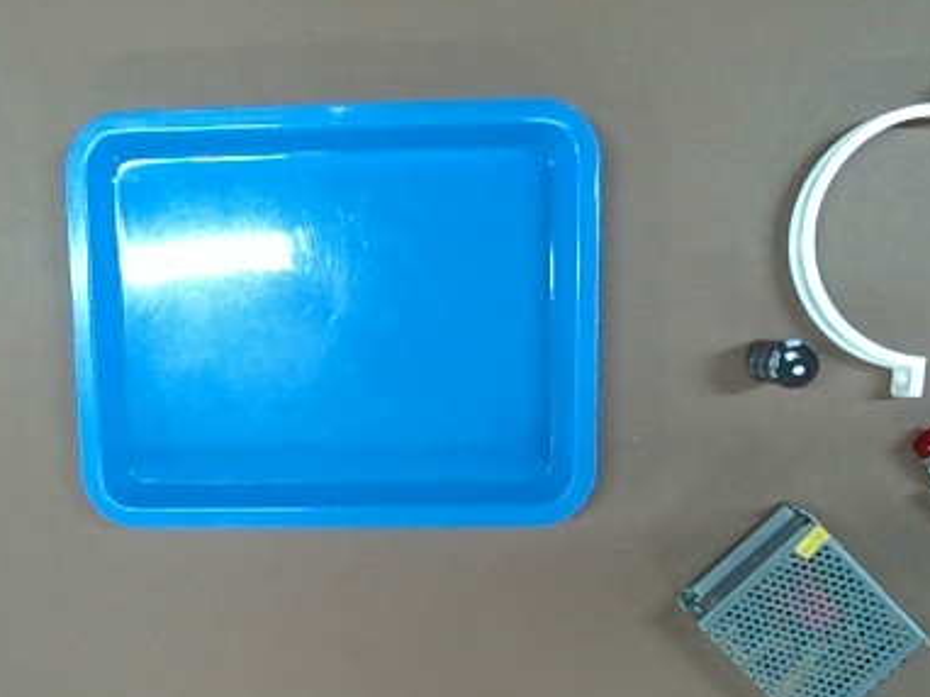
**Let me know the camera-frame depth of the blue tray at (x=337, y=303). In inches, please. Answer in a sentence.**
The depth of the blue tray at (x=337, y=303) is 24.5 in.

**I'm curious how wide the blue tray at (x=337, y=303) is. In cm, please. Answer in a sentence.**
The physical width of the blue tray at (x=337, y=303) comes out to 32.9 cm.

